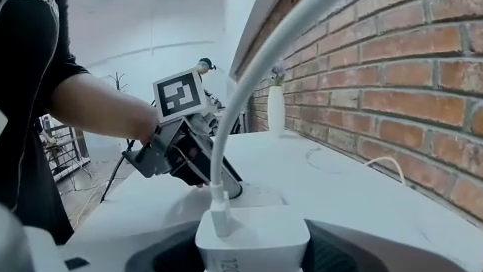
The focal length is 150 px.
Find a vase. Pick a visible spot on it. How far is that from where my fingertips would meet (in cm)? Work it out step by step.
Where the fingertips would meet: at (241, 218), depth: about 10.7 cm
Vase: at (276, 113), depth: about 61.8 cm
Forward = object depth - fingertip depth = 61.8 - 10.7 = 51.1 cm
Right of the fingertips: about 11.5 cm
Down from the fingertips: about -19.4 cm
Straight-line distance = sqrt(forward^2 + right^2 + down^2) = sqrt(51.1^2 + 11.5^2 + (-19.4)^2) = 55.9 cm
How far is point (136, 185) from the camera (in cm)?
30.0
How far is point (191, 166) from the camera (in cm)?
19.5
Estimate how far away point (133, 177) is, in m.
0.337
